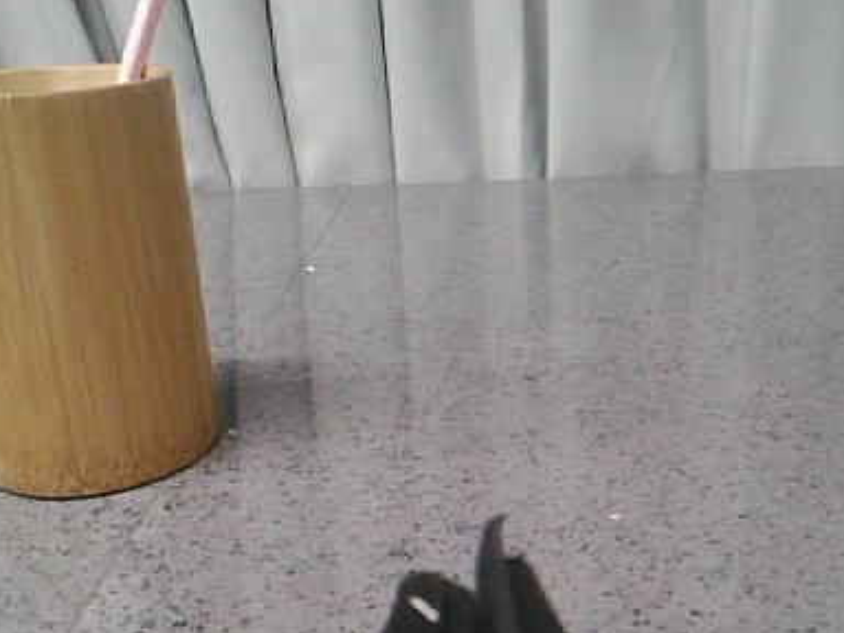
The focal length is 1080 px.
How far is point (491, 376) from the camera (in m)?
0.437
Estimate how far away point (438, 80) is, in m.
0.748
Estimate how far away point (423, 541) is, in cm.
32.2
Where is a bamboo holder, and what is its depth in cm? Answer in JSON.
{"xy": [73, 282], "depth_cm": 33.2}
